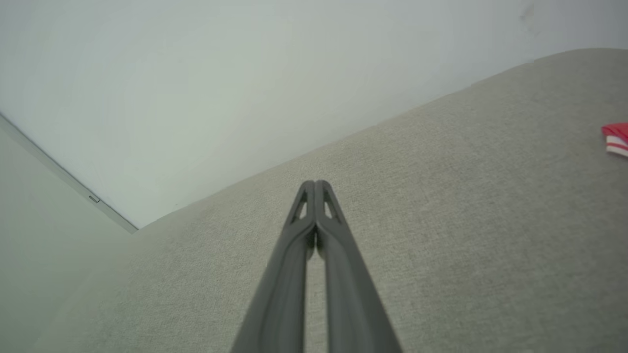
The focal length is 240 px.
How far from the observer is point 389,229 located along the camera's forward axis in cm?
22.6

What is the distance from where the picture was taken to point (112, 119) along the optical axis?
2.309ft

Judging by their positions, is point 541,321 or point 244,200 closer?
point 541,321

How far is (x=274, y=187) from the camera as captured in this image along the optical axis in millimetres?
411

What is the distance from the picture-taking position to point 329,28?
0.525 metres

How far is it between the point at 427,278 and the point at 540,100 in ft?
0.857

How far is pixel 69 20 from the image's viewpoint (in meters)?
0.561

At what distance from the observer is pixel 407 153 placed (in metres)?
0.307

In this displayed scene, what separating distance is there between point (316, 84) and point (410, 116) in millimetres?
284

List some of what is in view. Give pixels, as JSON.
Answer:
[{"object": "garment", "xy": [616, 138]}]

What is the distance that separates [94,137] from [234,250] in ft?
2.516

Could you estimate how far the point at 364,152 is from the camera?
362 millimetres

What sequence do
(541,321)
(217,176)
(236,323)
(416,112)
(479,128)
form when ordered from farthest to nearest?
1. (217,176)
2. (416,112)
3. (479,128)
4. (236,323)
5. (541,321)

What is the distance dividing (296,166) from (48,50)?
2.533ft

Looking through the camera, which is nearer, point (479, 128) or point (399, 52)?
point (479, 128)

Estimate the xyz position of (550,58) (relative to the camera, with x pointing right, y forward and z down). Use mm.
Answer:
(377, 359, -182)

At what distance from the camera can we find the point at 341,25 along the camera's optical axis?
20.50 inches

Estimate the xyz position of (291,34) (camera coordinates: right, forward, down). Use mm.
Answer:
(-49, 538, -316)
